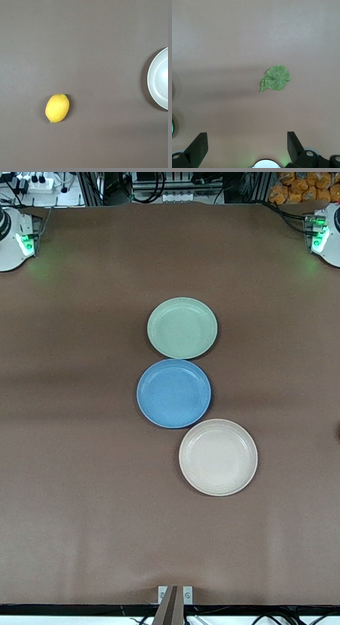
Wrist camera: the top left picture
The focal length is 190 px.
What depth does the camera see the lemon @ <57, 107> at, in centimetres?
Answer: 53
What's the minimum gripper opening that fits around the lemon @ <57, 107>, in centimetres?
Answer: 7
